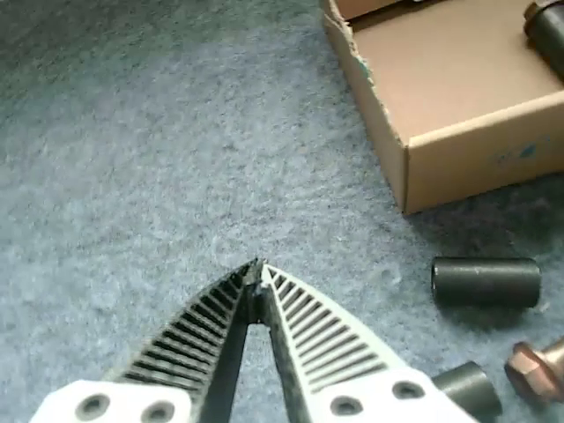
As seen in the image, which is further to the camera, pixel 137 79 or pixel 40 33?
pixel 40 33

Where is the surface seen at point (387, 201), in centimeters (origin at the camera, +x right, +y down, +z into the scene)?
(4.9, -0.5, 18.3)

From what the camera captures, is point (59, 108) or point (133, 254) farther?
point (59, 108)

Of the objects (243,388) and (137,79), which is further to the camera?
(137,79)

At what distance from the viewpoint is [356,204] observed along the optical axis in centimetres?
18.7

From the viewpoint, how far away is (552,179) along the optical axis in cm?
16.8

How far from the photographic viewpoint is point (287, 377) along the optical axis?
9.3cm

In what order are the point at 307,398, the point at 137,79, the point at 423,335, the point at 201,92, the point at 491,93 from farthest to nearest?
the point at 137,79, the point at 201,92, the point at 491,93, the point at 423,335, the point at 307,398

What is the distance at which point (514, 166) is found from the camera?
156 mm

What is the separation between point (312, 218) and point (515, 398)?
0.104 m

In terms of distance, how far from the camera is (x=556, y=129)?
5.46 inches

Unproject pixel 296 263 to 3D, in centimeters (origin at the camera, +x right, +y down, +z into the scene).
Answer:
(0.7, 2.4, 18.1)

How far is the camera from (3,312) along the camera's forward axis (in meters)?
0.214

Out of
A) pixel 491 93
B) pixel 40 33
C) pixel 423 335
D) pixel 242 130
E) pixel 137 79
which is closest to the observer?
pixel 423 335

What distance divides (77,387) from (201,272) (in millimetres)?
117

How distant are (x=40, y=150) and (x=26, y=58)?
0.386 feet

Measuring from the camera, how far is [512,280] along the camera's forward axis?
0.139 meters

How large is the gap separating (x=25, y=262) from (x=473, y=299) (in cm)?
23.0

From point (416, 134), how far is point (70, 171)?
0.208 m

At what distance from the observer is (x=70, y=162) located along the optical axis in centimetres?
25.6

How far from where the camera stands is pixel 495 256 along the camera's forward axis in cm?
15.9

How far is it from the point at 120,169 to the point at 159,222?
5.2 centimetres

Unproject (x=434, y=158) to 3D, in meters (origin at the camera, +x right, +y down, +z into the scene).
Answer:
(0.053, -0.019, 0.140)
